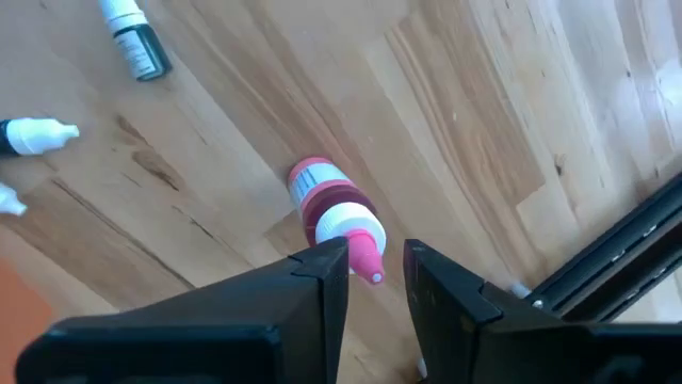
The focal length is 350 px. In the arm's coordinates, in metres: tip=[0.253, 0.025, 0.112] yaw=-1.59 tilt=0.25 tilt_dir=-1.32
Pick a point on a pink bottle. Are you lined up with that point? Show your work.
Pink bottle: at (325, 203)
Going straight down, the gripper lands at: (357, 218)
Offset right in the image: about -0.009 m
Offset up in the image: about 0.002 m
Image right, in the arm's axes = (cos(yaw), sin(yaw)) = (cos(-1.59), sin(-1.59)) = (-0.019, -1.000)
Image up, in the arm's axes = (-sin(yaw), cos(yaw)) = (1.000, -0.019)
Move = offset right * image right + offset up * image up = -0.009 * (-0.019, -1.000) + 0.002 * (1.000, -0.019) = (0.002, 0.009) m
Target = tip + move = (0.253, 0.025) + (0.002, 0.009) = (0.255, 0.034) m
Distance to move = sqrt(0.002^2 + 0.009^2) = 0.009 m
Lined up (within 0.02 m)? 0.009 < 0.02, so yes
